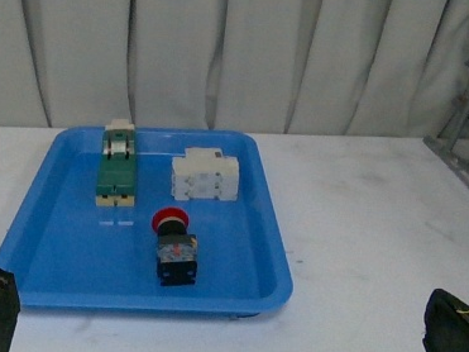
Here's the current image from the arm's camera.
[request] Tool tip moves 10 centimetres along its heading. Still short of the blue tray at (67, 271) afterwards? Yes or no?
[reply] yes
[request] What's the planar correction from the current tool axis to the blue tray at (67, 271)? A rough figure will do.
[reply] left: 10 centimetres / down: 25 centimetres
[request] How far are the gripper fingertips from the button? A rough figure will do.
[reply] 37 centimetres
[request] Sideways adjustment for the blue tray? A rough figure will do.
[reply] left: 10 centimetres
